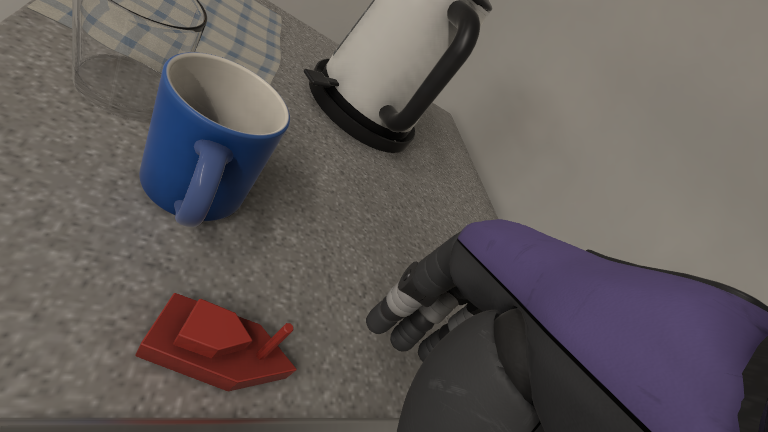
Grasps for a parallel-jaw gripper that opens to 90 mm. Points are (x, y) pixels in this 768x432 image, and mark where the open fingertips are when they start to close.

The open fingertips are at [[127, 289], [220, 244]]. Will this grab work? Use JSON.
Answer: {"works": false, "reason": "misses"}

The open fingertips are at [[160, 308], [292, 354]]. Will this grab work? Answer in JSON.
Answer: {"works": true}

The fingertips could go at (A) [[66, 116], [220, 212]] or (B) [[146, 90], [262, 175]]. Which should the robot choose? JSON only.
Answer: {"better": "B", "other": "off_balance"}

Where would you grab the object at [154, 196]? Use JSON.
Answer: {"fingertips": [[148, 89], [261, 176]]}

